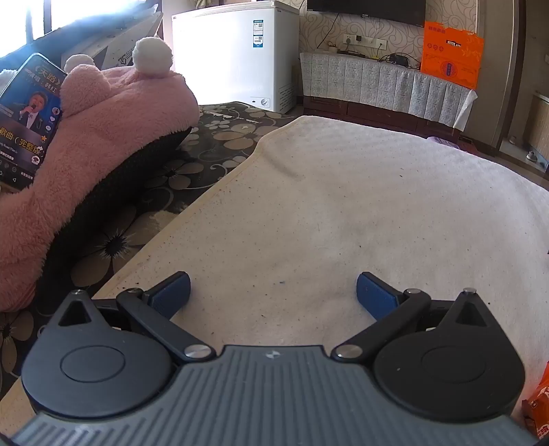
Operator: Check whether the spot at pixel x=337, y=305 lies at a greater depth than the spot at pixel x=422, y=192.
Robot: no
Operator: closest to cam between the spot at pixel x=447, y=205 and the spot at pixel x=476, y=234? Use a full sentence.
Robot: Between the spot at pixel x=447, y=205 and the spot at pixel x=476, y=234, the one that comes first in depth is the spot at pixel x=476, y=234.
Operator: How far into the scene is the spot at pixel x=345, y=216, counting from the camera? Use a full sentence.
Robot: Measured from the camera, the spot at pixel x=345, y=216 is 213 mm away.
Operator: Q: distance between the spot at pixel x=422, y=192 and the spot at pixel x=476, y=234? Use a full sentence.
Robot: The distance from the spot at pixel x=422, y=192 to the spot at pixel x=476, y=234 is 77 mm.
Operator: Which object, the spot at pixel x=153, y=196 or the spot at pixel x=147, y=280, has more distance to the camera? Use a full sentence.
Robot: Of the spot at pixel x=153, y=196 and the spot at pixel x=147, y=280, the more distant from the viewpoint is the spot at pixel x=153, y=196.
